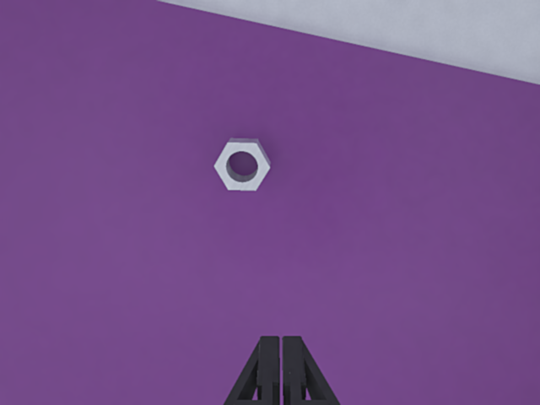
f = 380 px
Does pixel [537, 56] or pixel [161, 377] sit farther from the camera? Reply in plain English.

That would be pixel [161, 377].

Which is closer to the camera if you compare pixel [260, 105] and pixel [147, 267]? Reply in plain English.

Pixel [260, 105] is closer to the camera.

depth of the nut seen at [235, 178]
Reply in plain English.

I'd estimate 130 mm.

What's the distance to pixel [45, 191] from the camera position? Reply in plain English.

139 mm.

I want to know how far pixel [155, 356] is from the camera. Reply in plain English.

Somewhere near 163 mm.

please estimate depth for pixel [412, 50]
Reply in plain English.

123 mm.

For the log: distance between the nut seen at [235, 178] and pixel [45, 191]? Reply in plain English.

~71 mm

